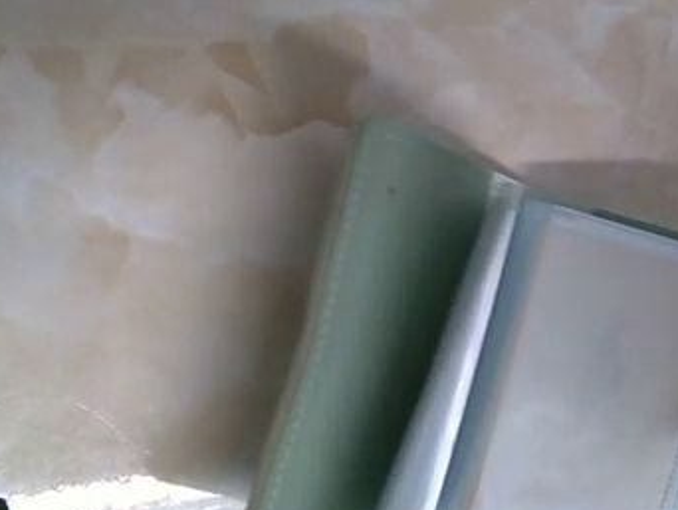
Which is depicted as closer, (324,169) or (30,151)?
(30,151)

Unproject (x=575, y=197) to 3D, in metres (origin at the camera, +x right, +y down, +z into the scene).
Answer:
(0.070, -0.017, 0.228)

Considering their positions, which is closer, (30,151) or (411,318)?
(30,151)

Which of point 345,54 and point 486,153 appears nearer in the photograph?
point 345,54

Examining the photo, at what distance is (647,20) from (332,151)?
11.2 centimetres

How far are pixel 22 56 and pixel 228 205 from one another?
5.2 centimetres

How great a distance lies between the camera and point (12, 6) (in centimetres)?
14.9

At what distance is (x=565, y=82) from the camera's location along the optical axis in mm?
218

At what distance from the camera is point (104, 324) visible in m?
0.17

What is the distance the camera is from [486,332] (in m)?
0.19

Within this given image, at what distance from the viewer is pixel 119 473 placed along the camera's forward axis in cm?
17.6

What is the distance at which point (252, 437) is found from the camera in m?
0.19

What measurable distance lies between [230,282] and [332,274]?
0.03 meters

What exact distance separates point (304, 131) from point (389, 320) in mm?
48

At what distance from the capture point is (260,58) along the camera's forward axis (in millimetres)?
174

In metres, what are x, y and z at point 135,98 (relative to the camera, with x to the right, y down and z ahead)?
(-0.042, -0.032, 0.163)

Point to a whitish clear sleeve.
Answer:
(611, 389)

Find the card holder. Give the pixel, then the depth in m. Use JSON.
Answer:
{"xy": [391, 370], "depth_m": 0.190}

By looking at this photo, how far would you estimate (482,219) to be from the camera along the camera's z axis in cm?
20.2
